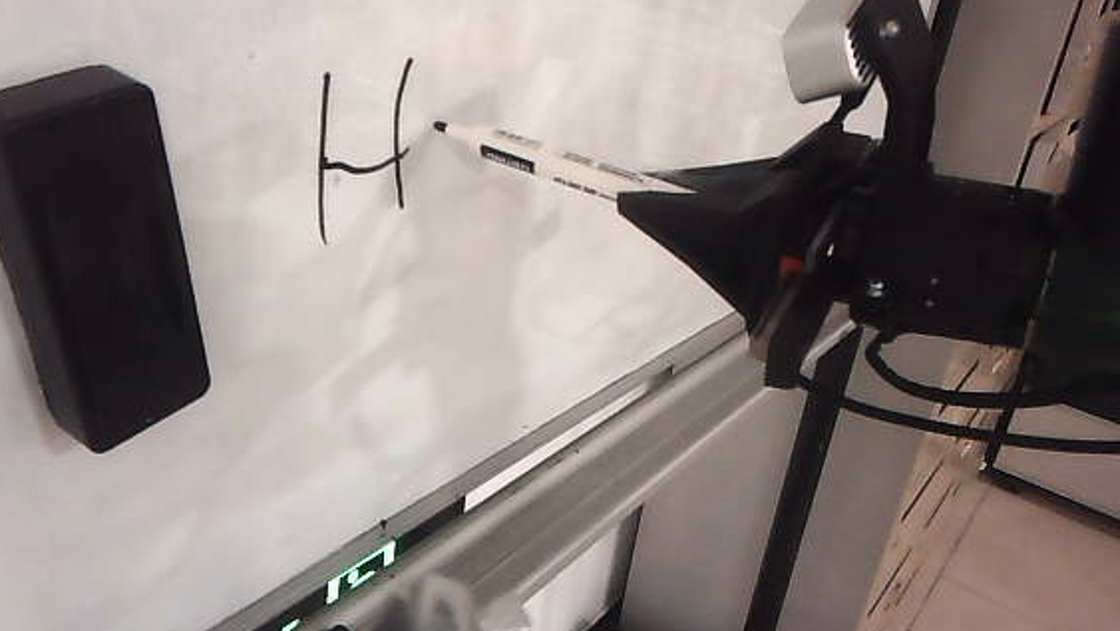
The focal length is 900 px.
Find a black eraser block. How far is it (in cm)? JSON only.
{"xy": [84, 253], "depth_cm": 28.2}
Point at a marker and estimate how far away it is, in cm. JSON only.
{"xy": [534, 154], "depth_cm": 40.9}
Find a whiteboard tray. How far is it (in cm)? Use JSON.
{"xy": [605, 472], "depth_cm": 65.9}
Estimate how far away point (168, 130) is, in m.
0.319
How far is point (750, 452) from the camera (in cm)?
140.2
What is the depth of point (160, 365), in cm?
32.1
